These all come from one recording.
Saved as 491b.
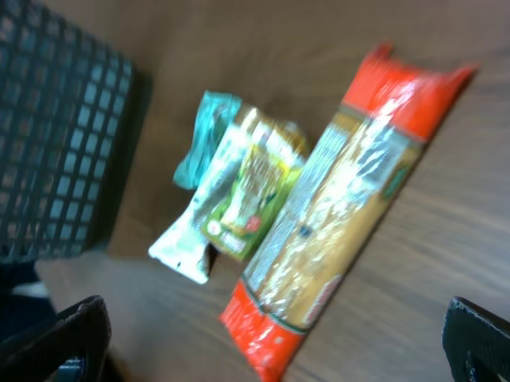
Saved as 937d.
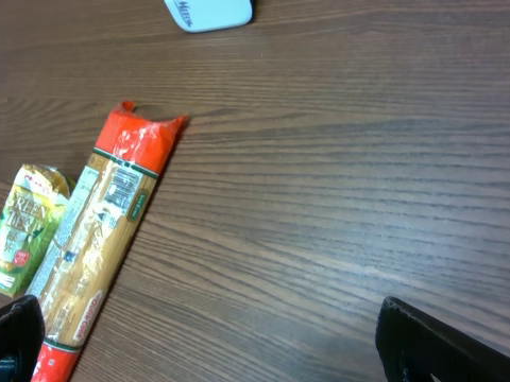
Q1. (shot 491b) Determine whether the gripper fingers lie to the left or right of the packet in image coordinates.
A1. left

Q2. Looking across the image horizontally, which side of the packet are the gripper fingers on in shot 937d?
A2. right

